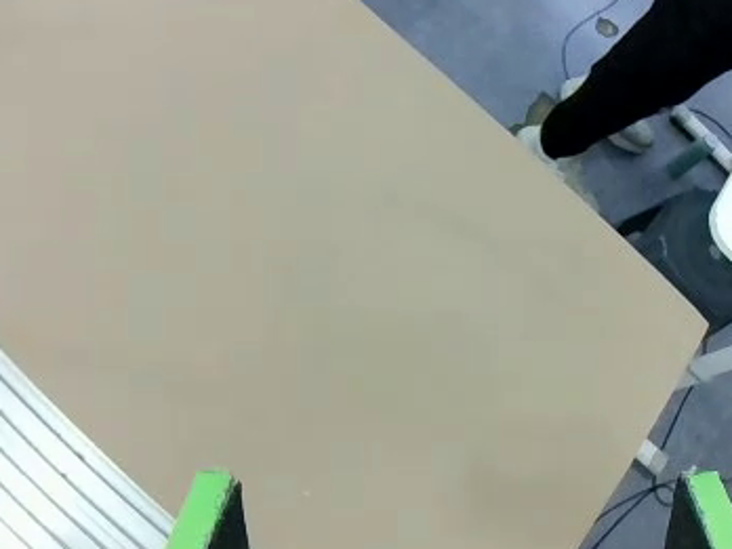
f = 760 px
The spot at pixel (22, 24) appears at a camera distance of 81.1cm.
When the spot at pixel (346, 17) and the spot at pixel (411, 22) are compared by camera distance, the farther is the spot at pixel (411, 22).
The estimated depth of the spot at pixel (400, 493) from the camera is 75.4cm.
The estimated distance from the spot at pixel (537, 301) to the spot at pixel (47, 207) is 55.4cm.
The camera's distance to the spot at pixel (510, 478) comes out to 78.8cm.
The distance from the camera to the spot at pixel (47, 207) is 75.4cm.
